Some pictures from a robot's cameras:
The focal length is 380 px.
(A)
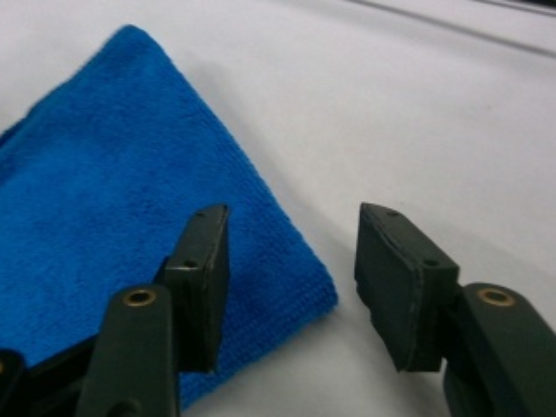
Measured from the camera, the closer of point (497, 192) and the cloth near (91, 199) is point (497, 192).
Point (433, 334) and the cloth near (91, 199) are 138 millimetres apart.
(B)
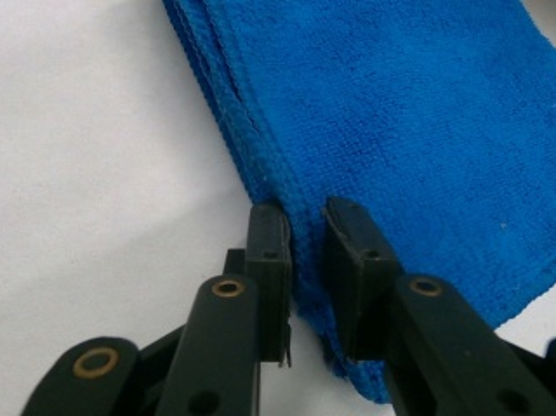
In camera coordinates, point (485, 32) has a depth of 166 millimetres.
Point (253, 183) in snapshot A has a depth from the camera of 128 millimetres.
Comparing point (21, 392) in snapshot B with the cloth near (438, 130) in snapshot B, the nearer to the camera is point (21, 392) in snapshot B.
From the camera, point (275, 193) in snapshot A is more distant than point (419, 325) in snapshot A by 74 millimetres.
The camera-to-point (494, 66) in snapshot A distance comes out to 153 millimetres.
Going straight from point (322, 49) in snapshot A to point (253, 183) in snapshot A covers 93 millimetres.
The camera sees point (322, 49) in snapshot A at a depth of 183 millimetres.
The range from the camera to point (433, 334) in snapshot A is 73 millimetres.
